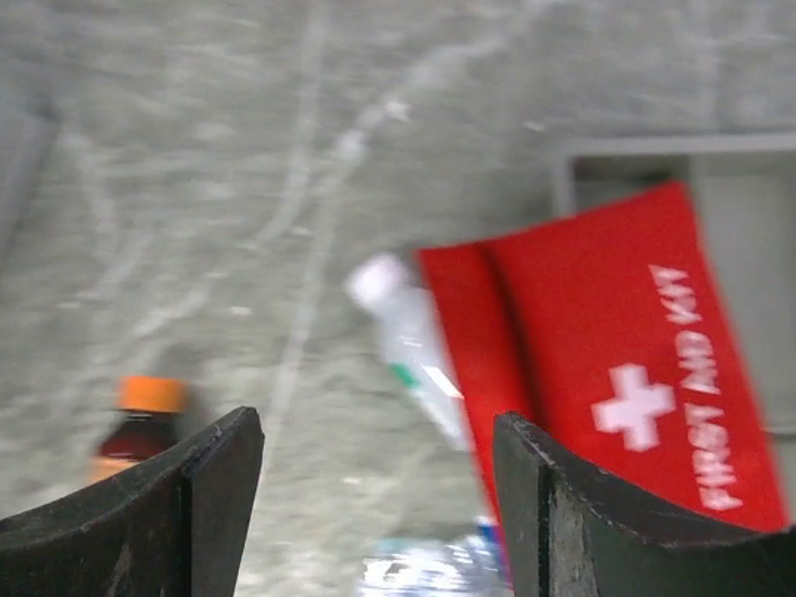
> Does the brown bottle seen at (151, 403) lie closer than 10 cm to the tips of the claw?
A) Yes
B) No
B) No
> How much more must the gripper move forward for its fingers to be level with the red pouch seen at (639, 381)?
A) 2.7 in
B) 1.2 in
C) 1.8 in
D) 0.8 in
A) 2.7 in
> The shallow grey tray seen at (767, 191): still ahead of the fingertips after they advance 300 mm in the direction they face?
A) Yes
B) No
B) No
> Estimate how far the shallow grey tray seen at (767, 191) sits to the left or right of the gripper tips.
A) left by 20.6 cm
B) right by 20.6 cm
B) right by 20.6 cm
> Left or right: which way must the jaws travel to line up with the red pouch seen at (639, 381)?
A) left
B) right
B) right
